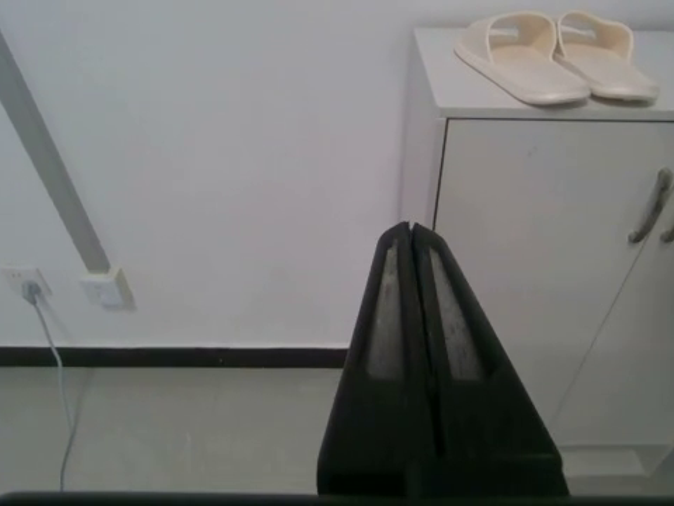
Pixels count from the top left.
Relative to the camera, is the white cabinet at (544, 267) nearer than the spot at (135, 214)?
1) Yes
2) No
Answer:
1
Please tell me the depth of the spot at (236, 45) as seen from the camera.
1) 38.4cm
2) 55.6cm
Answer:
2
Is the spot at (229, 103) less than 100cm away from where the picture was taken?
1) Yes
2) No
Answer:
1
